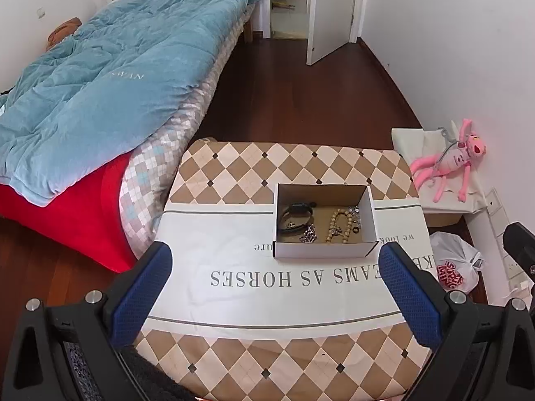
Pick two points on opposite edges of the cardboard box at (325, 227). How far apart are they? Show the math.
True size ≈ 13.7 cm
Edges: (325, 258), (326, 184)
Apparent size = √((326 − 325)² + (258 − 184)²) = 74 px
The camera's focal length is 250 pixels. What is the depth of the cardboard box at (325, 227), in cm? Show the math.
Depth = focal length × true size / apparent size = 250 × 13.7 / 74 = 46.3 cm
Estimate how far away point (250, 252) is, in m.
0.450
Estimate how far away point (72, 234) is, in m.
0.552
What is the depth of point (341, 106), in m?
1.504
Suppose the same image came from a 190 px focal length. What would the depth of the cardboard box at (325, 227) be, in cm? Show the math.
Depth = focal length × true size / apparent size = 190 × 13.7 / 74 = 35.2 cm
